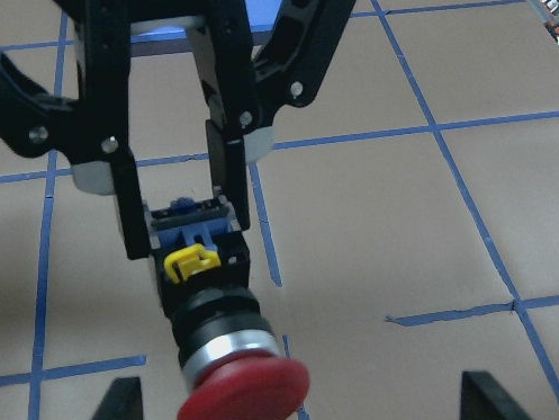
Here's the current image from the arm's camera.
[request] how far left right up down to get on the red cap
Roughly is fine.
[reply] Left 0.02 m, down 0.01 m.
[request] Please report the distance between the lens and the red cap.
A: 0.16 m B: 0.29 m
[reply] A
